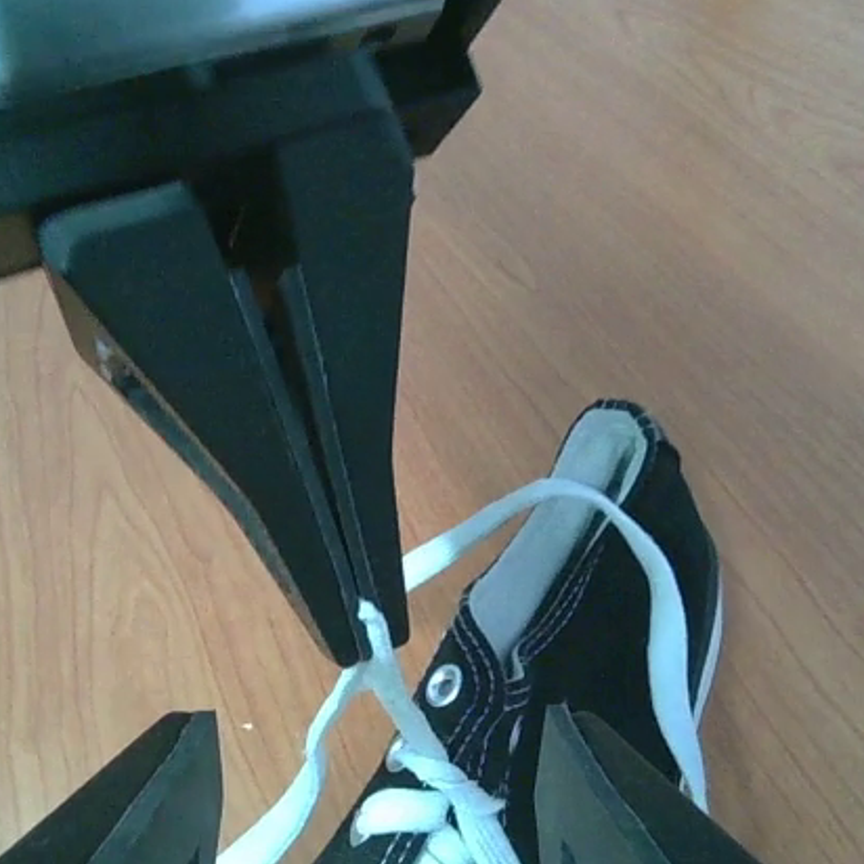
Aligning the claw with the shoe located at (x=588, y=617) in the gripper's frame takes 0.055 m to the right and 0.058 m down.
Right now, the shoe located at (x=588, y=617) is 0.134 m from the gripper tips.
